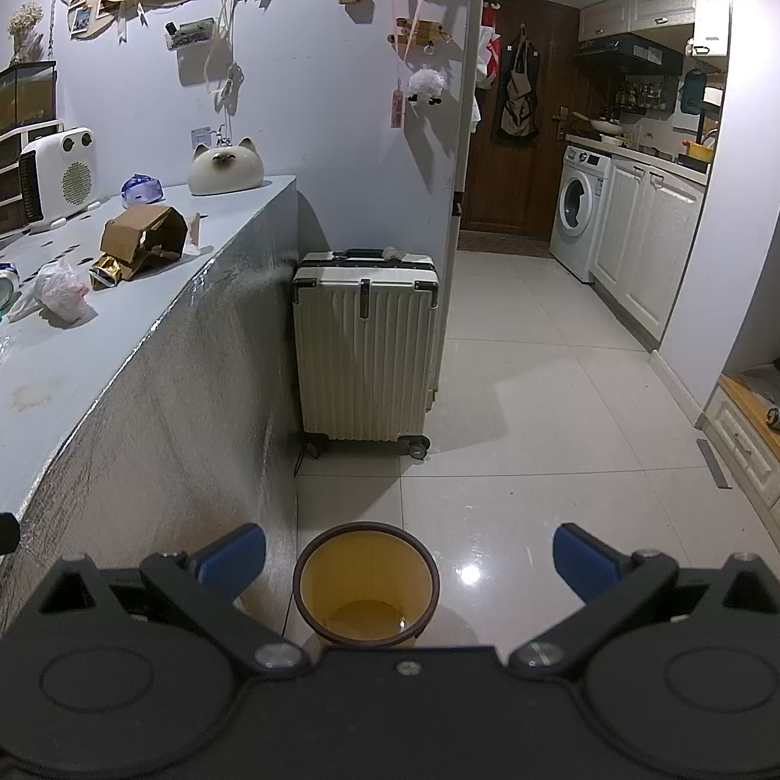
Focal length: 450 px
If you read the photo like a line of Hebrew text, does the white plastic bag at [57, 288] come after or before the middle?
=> after
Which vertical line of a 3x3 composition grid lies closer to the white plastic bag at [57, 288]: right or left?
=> left
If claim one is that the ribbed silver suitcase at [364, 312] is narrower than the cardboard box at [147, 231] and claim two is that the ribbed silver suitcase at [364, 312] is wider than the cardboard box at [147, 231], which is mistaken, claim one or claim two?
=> claim one
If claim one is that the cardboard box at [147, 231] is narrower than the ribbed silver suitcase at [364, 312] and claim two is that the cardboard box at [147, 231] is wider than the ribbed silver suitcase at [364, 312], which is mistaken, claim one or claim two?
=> claim two
